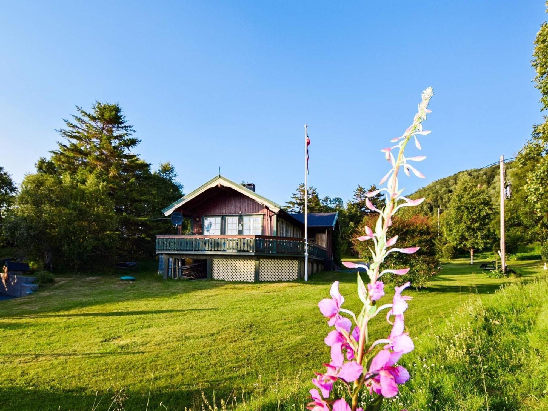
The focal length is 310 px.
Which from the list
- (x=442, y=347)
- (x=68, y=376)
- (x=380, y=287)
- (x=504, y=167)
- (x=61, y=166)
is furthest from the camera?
(x=61, y=166)

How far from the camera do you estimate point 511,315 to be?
19.2 feet

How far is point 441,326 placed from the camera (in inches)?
263

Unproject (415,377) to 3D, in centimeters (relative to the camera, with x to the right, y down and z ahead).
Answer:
(183, 223, 403)

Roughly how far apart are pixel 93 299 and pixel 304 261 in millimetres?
10835

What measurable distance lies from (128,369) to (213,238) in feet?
38.9

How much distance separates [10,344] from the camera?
7879 millimetres

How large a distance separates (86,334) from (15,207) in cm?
1659

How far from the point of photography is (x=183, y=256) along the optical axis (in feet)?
62.3

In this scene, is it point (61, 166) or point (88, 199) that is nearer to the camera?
point (88, 199)

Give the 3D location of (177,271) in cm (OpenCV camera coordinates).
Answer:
(-595, 407, 1920)

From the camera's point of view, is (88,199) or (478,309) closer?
(478,309)

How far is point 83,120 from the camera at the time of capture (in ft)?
97.8

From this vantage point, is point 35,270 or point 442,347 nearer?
point 442,347

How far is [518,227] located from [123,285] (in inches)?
1220

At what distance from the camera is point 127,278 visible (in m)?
18.6

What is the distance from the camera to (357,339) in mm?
935

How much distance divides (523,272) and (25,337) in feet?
78.3

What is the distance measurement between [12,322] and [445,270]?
78.5ft

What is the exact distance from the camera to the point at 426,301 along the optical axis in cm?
1097

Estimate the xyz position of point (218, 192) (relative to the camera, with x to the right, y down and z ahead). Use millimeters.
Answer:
(-3784, -883, 21172)

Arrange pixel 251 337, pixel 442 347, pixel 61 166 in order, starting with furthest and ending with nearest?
pixel 61 166, pixel 251 337, pixel 442 347

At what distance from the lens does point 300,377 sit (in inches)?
217
